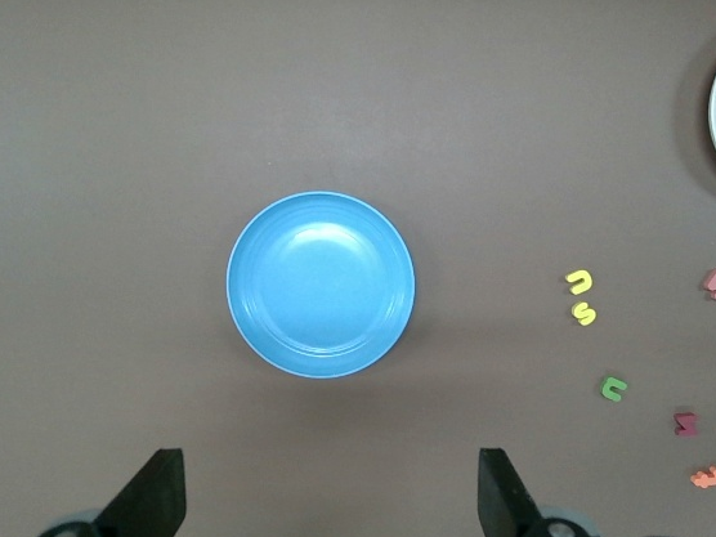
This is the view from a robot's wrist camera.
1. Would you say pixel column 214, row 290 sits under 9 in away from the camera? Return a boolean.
false
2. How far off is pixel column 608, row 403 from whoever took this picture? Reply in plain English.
In this image, the depth of pixel column 608, row 403 is roughly 21.7 in.
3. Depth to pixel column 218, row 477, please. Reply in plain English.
Pixel column 218, row 477 sits 22.5 in from the camera.
